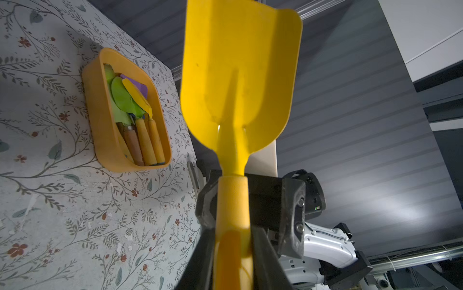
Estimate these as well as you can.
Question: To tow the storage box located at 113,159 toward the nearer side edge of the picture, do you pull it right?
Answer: no

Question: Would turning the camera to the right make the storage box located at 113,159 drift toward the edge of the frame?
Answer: yes

